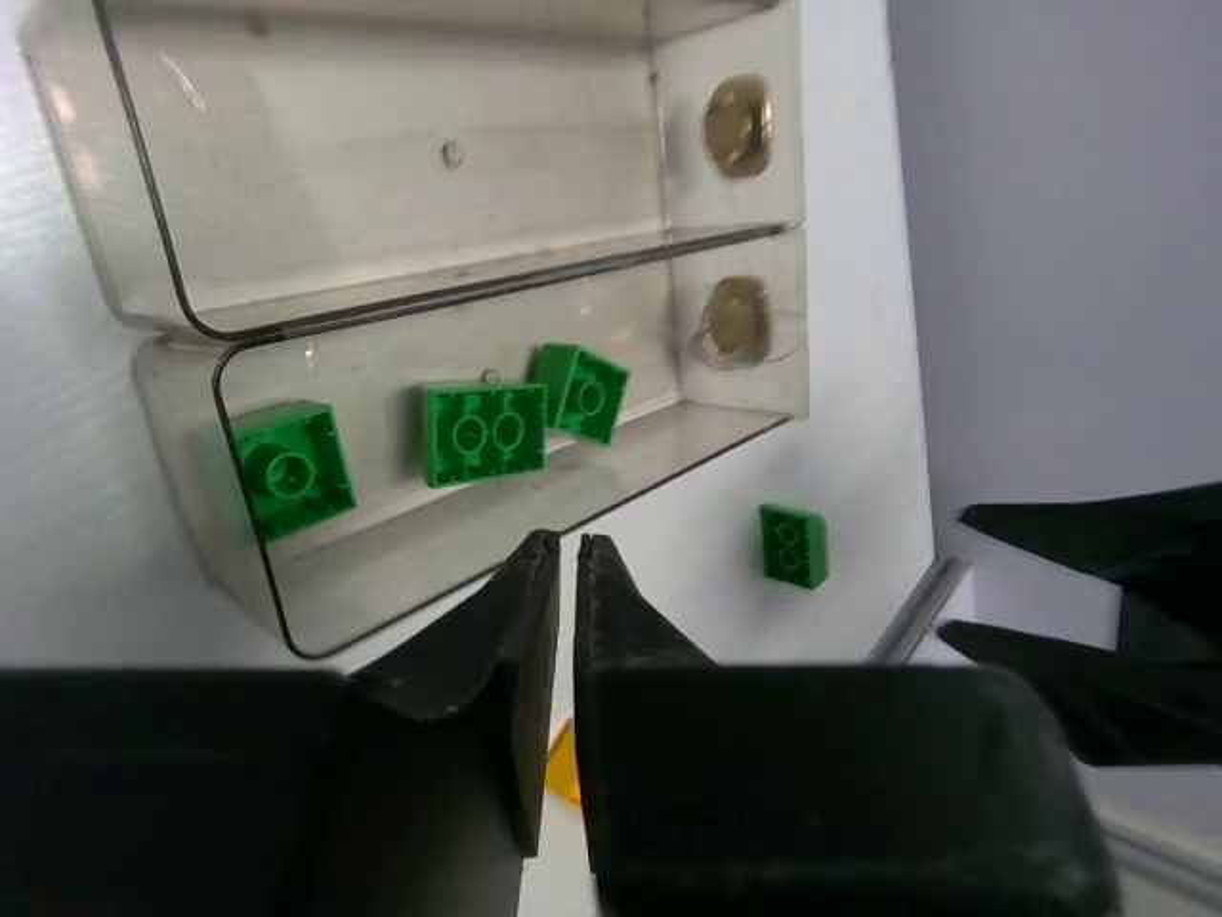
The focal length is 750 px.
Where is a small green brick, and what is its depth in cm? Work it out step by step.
Pixel: (795, 535)
Opposite edges: (764, 547), (827, 547)
Size in pixels = 827 - 764 = 63 px
True size: about 3.5 cm
Depth = focal length * true size / size in pixels = 750 * 3.5 / 63 = 41.7 cm
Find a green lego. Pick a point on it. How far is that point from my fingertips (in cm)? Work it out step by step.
Where the fingertips would meet: at (569, 550), depth: about 14.9 cm
Green lego: at (587, 386), depth: about 29.0 cm
Forward = object depth - fingertip depth = 29.0 - 14.9 = 14.1 cm
Right of the fingertips: about 0.2 cm
Down from the fingertips: about -4.7 cm
Total distance = sqrt(forward^2 + right^2 + down^2) = sqrt(14.1^2 + 0.2^2 + (-4.7)^2) = 14.9 cm
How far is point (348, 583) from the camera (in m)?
0.250
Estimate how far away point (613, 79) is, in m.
0.299
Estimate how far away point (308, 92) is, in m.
0.216
